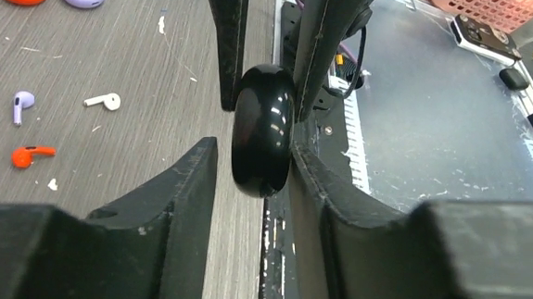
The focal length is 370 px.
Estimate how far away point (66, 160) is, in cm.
32.0
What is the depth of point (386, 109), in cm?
52.4
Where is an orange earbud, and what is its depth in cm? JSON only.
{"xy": [21, 157], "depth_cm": 29.6}
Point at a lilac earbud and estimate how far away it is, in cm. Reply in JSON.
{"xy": [24, 100], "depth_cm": 32.6}
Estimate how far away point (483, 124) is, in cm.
59.4
